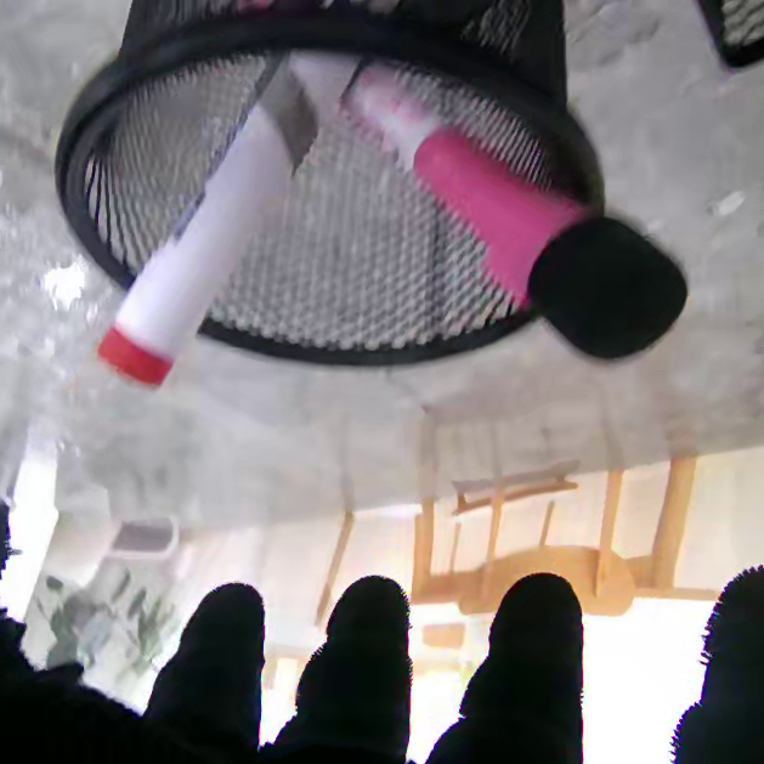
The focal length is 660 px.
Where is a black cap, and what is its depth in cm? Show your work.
Location: (606, 283)
Endpoints: (554, 239), (659, 337)
Apparent size = sqrt((659 - 554)^2 + (337 - 239)^2) = 144 px
Physical size: about 1.8 cm
Distance from the camera = focal length * physical size / apparent size = 660 * 1.8 / 144 = 8.2 cm
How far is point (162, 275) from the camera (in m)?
0.122
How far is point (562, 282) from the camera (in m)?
0.085
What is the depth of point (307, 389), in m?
0.435
